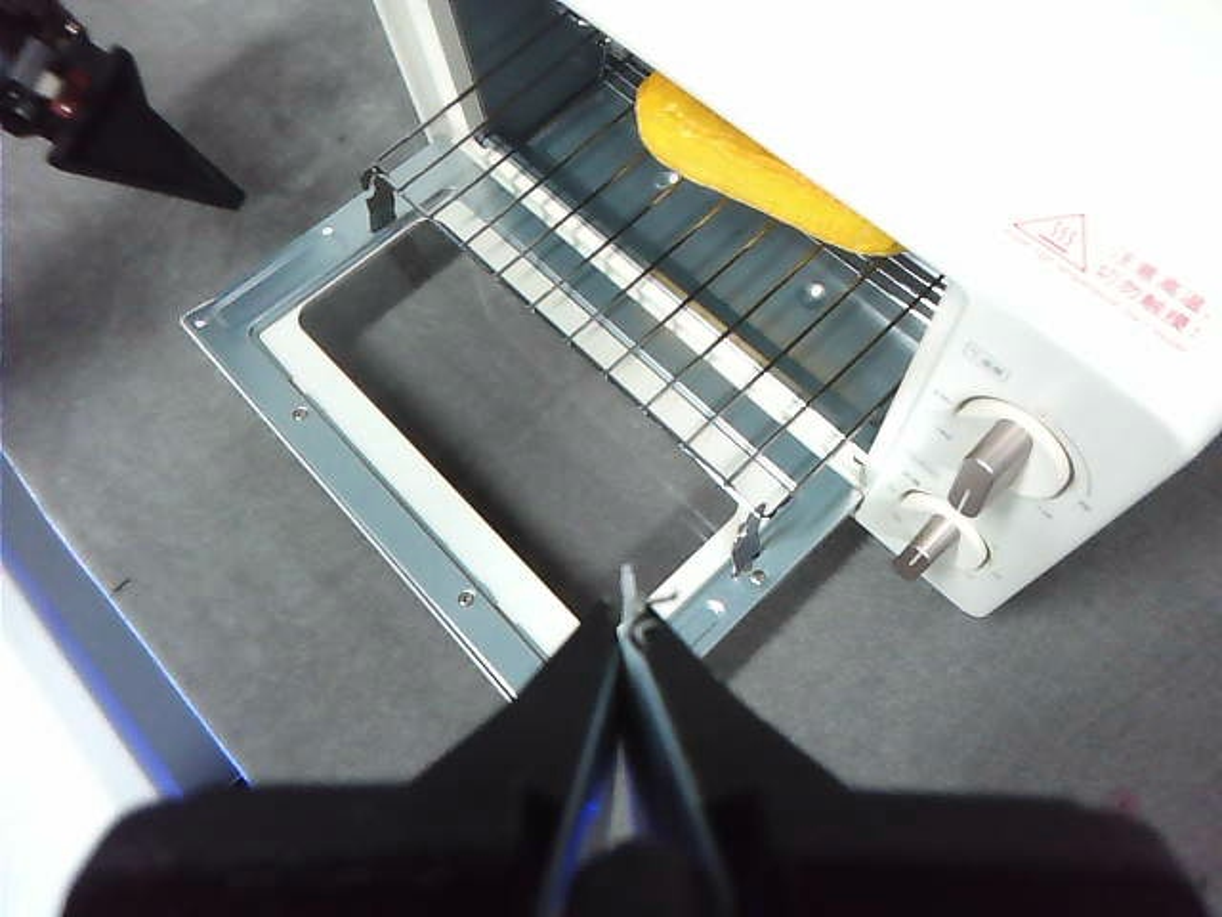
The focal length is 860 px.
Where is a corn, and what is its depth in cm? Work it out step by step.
Location: (757, 167)
Opposite edges: (637, 101), (849, 251)
Apparent size = √((849 - 637)² + (251 - 101)²) = 260 px
Physical size ≈ 10.9 cm
Distance = focal length · physical size / apparent size = 860 · 10.9 / 260 = 36.1 cm
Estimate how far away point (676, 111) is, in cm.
35.4
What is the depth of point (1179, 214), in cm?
21.6
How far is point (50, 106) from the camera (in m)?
0.393
